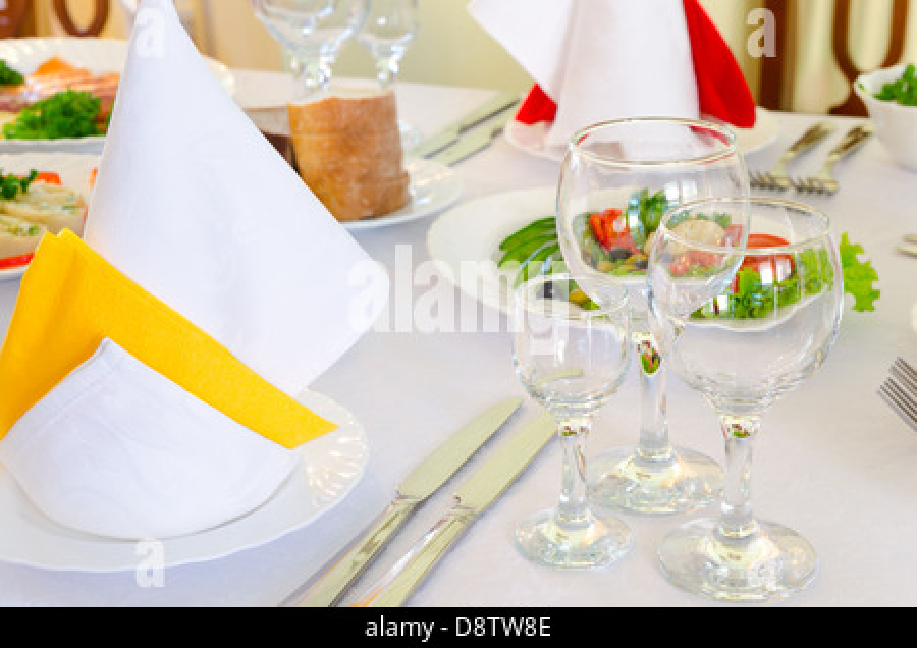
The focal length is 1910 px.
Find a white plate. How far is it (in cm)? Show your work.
Position in the image: (557, 153)
Edges: (506, 139), (779, 133)
Apparent size = sqrt((779 - 506)^2 + (139 - 133)^2) = 273 px
True size ≈ 17.9 cm
Depth = focal length * true size / apparent size = 1910 * 17.9 / 273 = 125.2 cm
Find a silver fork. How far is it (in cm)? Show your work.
Position in the image: (789, 155)
Edges: (757, 188), (830, 123)
Apparent size = sqrt((830 - 757)^2 + (188 - 123)^2) = 98 px
True size ≈ 6.0 cm
Depth = focal length * true size / apparent size = 1910 * 6.0 / 98 = 116.9 cm
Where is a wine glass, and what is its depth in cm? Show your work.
Position in the image: (742, 369)
Edges: (738, 598), (746, 202)
Apparent size = sqrt((746 - 738)^2 + (598 - 202)^2) = 396 px
True size ≈ 15.4 cm
Depth = focal length * true size / apparent size = 1910 * 15.4 / 396 = 74.3 cm
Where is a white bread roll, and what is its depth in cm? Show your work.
Position in the image: (351, 153)
Edges: (320, 98), (384, 212)
Apparent size = sqrt((384 - 320)^2 + (212 - 98)^2) = 131 px
True size ≈ 7.5 cm
Depth = focal length * true size / apparent size = 1910 * 7.5 / 131 = 109.4 cm
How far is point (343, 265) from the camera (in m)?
0.82
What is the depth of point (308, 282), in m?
0.81
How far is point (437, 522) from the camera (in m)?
0.80
